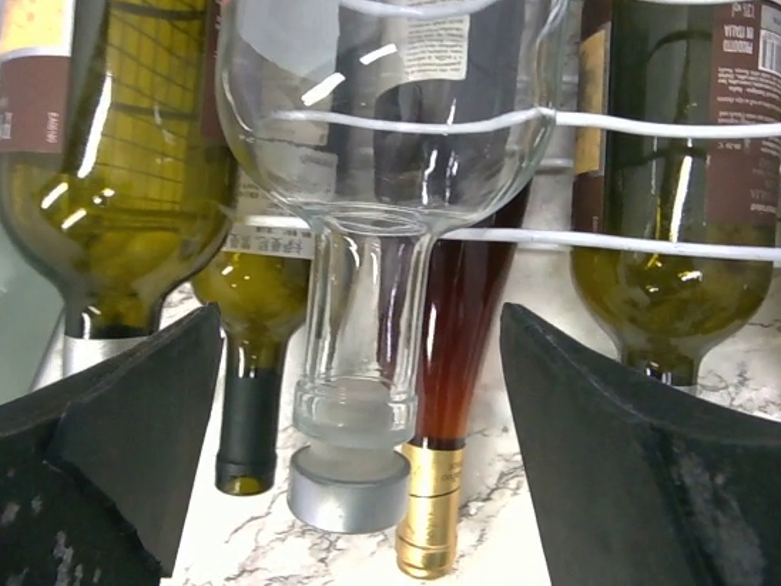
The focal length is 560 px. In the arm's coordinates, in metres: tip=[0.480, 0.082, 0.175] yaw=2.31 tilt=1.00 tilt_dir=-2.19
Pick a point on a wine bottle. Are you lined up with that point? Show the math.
Wine bottle: at (469, 271)
Where the gripper would land if lowered vertically: (358, 321)
Gap right in the image ≈ 0.013 m
Gap up in the image ≈ 0.018 m
Image right, in the arm's axes = (cos(yaw), sin(yaw)) = (cos(2.31), sin(2.31)) = (-0.674, 0.739)
Image up, in the arm's axes = (-sin(yaw), cos(yaw)) = (-0.739, -0.674)
Move = gap right × image right + gap up × image up = 0.013 × (-0.674, 0.739) + 0.018 × (-0.739, -0.674) = (-0.022, -0.003) m
Target = tip + move = (0.480, 0.082) + (-0.022, -0.003) = (0.458, 0.079) m
Length of the move = √((-0.022)² + (-0.003)²) = 0.022 m
Lined up (within 0.02 m)? 0.022 ≥ 0.02, so no
